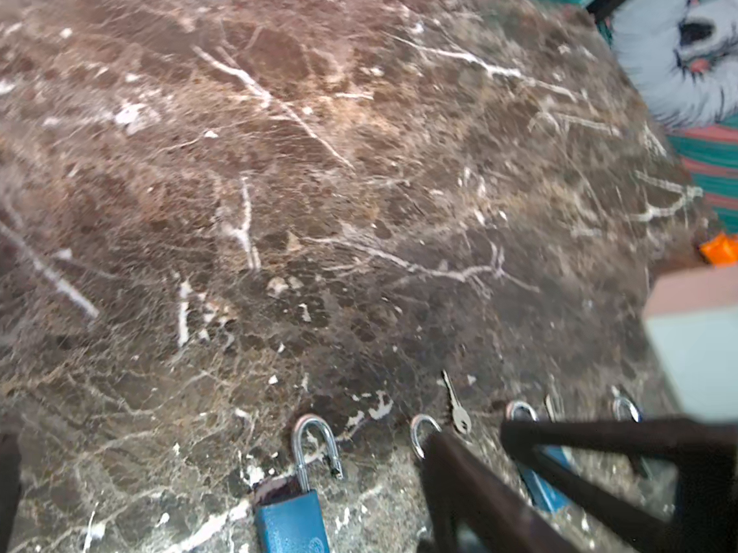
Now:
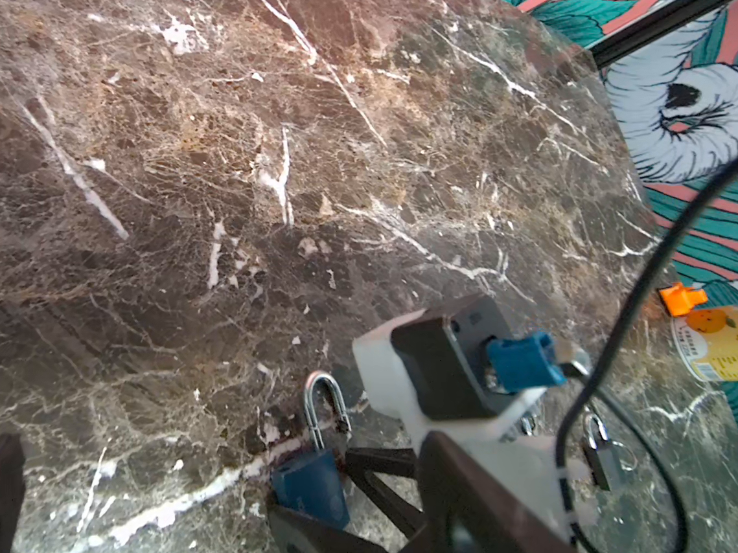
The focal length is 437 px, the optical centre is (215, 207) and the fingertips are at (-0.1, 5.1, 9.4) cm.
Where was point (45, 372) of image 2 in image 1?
[32, 451]
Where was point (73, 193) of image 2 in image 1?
[45, 285]
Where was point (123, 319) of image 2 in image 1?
[100, 391]
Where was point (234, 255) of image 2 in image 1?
[203, 309]
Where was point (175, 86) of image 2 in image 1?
[131, 164]
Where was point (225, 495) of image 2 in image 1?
[213, 541]
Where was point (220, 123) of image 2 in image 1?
[178, 187]
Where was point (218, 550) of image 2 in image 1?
out of view
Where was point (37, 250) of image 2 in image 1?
[17, 343]
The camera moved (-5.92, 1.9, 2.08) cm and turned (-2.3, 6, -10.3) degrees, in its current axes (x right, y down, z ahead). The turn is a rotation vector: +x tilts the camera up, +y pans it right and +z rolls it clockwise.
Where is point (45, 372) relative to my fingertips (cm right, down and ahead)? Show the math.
In image 1: (32, 451)
Lens distortion: small
With the camera's turn undone = (32, 451) rotated by (2.3, -6, 10.3) degrees = (-61, 400)
Parallax in x = -61 - 45 = -106 px
Pixels from centre = -61 - 215 = -276 px
Depth = (focal length × move right - pixels from centre × move ahead) / parallax = (437 × (-5.92) - (-276) × 2.08) / (-106) = (-2587.04 - (-574.08)) / (-106) = -2012.96 / (-106) = 19.0 cm
Right of the camera ≈ -7.5 cm
Down from the camera ≈ 6.7 cm
From the fingertips = (right, down, depth) - fingertips = (-7.5, 6.7, 19.0) - (-0.1, 5.1, 9.4) = (-7.4, 1.6, 9.6) cm
Between the fingers? no
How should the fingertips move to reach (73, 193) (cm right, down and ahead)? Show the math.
In image 1: (45, 285)
Lens distortion: small
With the camera's turn undone = (45, 285) rotated by (2.3, -6, 10.3) degrees = (-19, 233)
Parallax in x = -19 - 73 = -92 px
Pixels from centre = -19 - 215 = -234 px
Depth = (focal length × move right - pixels from centre × move ahead) / parallax = (437 × (-5.92) - (-234) × 2.08) / (-92) = (-2587.04 - (-486.72)) / (-92) = -2100.32 / (-92) = 22.8 cm
Right of the camera = (x - centre x) × depth / focal length = (73 - 215) × 22.8 / 437 = -7.4 cm
Down from the camera = (y - centre y) × depth / focal length = (193 - 207) × 22.8 / 437 = -0.7 cm
From the fingertips = (right, down, depth) - fingertips = (-7.4, -0.7, 22.8) - (-0.1, 5.1, 9.4) = (-7.3, -5.8, 13.4) cm
Between the fingers? no
